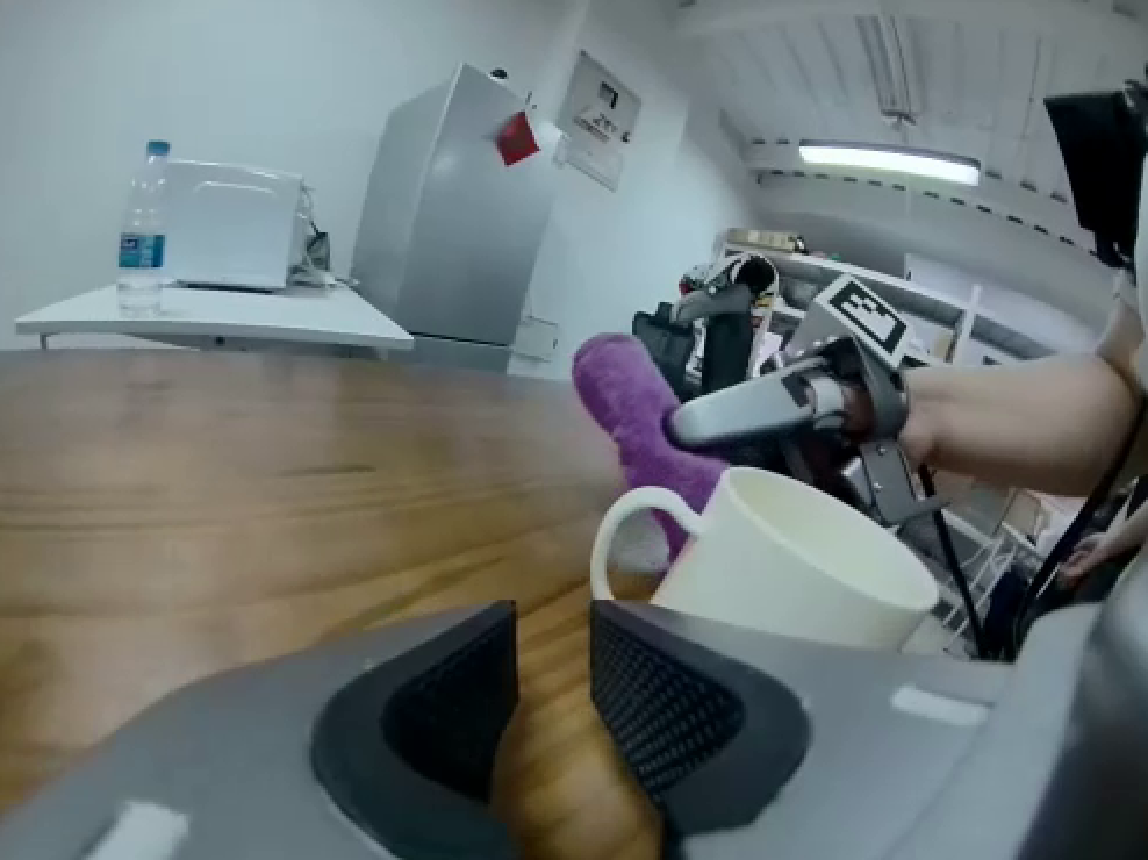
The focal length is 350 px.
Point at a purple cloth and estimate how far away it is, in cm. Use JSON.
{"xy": [623, 389], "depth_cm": 19.4}
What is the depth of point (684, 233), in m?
2.357
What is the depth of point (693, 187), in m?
2.229
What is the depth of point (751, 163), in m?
2.576
